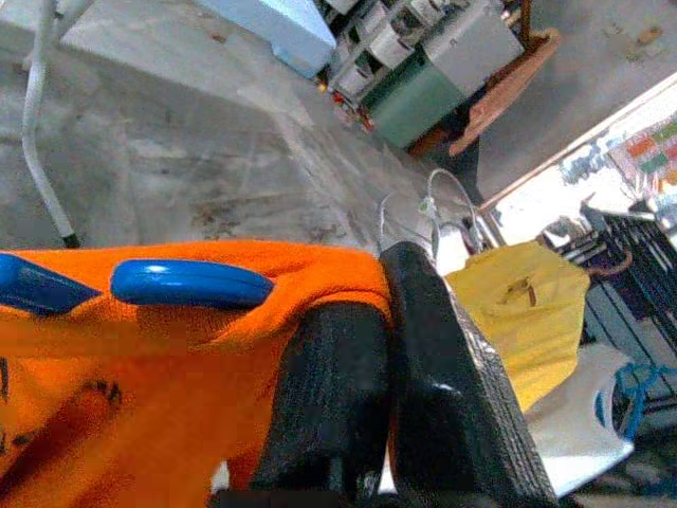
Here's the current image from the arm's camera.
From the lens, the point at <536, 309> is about 0.87 meters away.
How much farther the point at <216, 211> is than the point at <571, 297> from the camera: 0.46 meters.
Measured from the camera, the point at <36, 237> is 0.89 meters away.
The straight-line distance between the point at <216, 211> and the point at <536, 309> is 0.93 meters.
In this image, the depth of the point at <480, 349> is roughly 0.06 meters.
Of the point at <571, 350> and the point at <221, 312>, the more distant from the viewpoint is the point at <571, 350>.
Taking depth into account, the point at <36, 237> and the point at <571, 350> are 1.09 meters apart.
